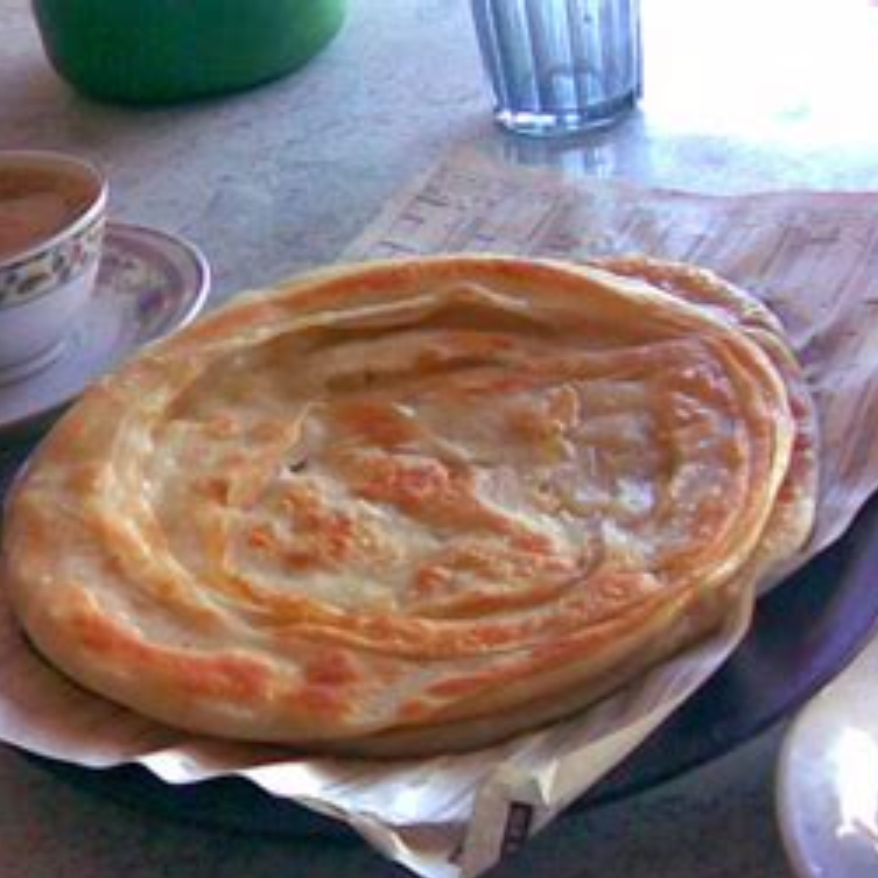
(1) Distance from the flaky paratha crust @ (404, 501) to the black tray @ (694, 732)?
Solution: 120 mm.
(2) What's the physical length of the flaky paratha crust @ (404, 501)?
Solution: 203 mm.
